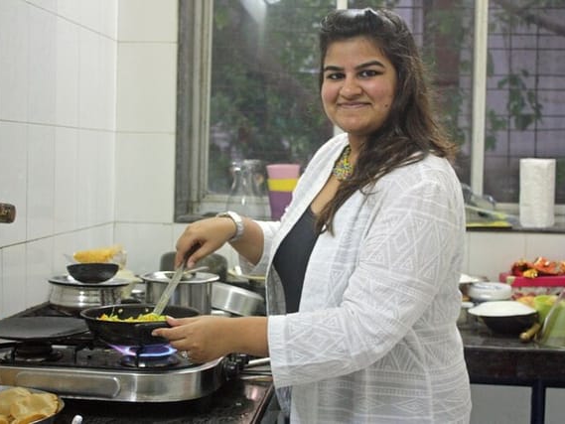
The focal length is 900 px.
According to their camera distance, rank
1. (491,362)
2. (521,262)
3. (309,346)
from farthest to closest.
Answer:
1. (521,262)
2. (491,362)
3. (309,346)

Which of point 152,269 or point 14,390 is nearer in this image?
point 14,390

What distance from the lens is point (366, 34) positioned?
156 cm

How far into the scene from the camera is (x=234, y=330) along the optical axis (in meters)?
1.40

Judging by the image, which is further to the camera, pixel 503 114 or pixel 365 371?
pixel 503 114

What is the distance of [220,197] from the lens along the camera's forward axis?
3.19 m

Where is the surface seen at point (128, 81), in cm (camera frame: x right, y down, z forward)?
(-52, -44, 304)

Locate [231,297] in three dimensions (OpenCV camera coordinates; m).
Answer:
(-0.13, 0.22, 2.37)

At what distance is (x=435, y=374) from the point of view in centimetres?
152

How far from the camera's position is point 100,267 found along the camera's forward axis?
2220mm

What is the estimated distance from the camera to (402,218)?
4.63 feet

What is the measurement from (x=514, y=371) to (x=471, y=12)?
4.33 feet

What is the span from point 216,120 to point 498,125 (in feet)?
3.20

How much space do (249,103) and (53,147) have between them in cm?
92

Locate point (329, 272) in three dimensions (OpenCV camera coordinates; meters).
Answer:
(0.08, 0.10, 1.51)

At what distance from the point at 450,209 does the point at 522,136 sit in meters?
1.70

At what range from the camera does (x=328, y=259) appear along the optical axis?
4.99ft

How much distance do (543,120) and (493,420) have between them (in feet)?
3.79

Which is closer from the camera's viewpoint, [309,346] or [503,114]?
[309,346]

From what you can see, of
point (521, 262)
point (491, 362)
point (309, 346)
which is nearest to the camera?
point (309, 346)

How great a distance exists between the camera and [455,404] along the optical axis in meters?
1.55

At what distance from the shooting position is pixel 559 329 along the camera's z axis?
2.34 meters

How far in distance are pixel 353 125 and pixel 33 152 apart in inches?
40.7
